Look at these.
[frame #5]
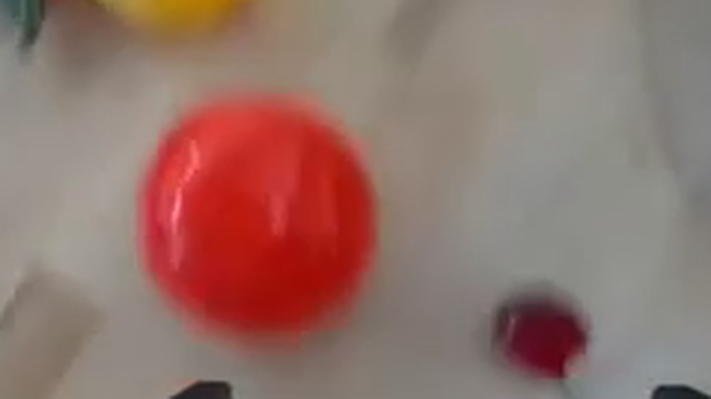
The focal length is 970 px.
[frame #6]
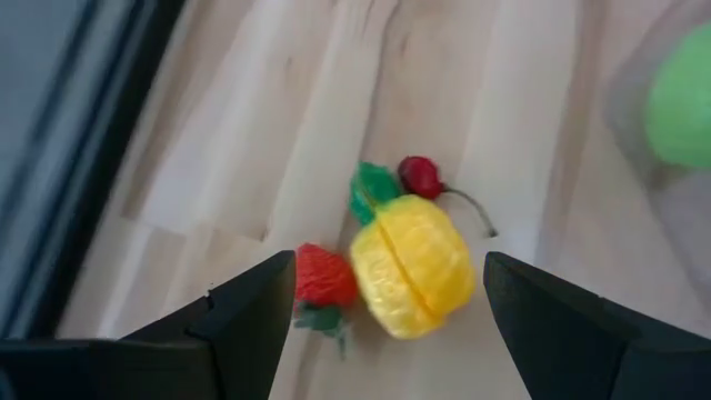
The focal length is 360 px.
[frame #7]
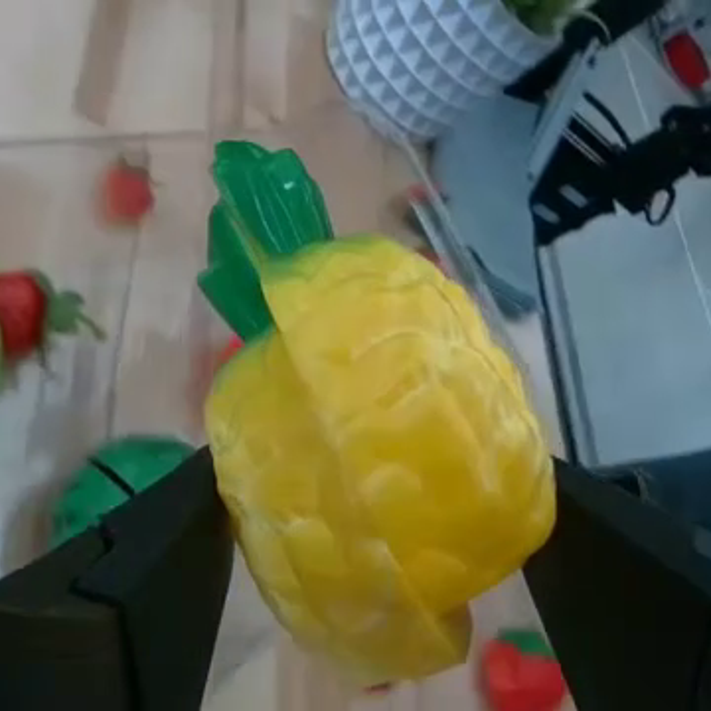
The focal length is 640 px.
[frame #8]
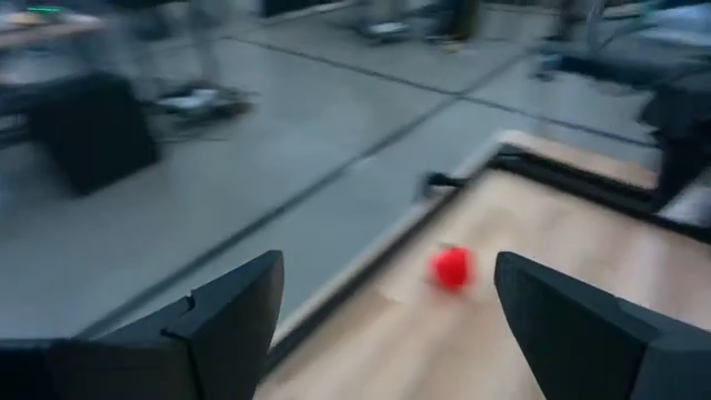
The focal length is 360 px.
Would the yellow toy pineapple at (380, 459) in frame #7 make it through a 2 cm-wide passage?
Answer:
No
